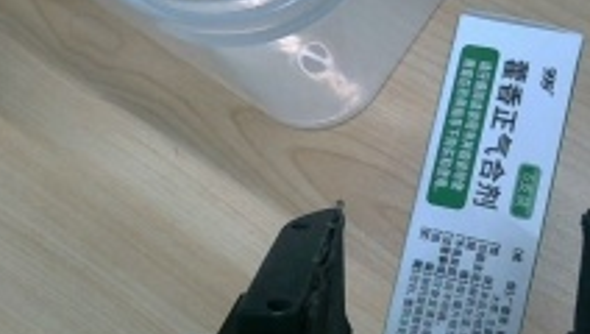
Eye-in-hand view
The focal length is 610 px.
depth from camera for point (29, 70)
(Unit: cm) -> Roughly 26.3 cm from the viewpoint.
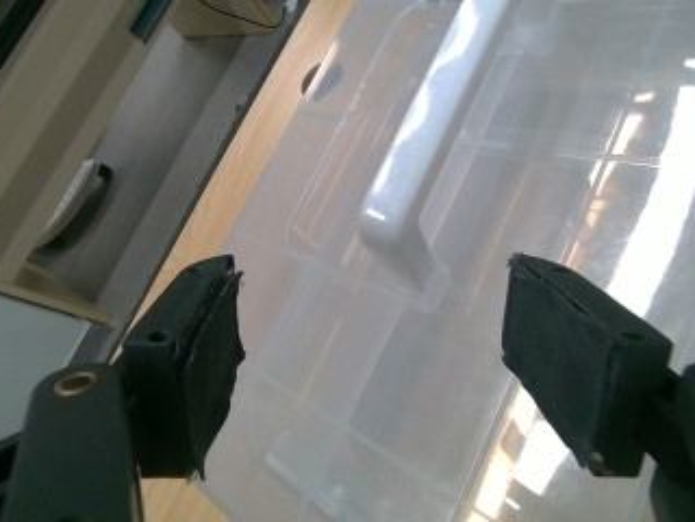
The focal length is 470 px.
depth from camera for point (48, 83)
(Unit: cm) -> Roughly 116.9 cm from the viewpoint.
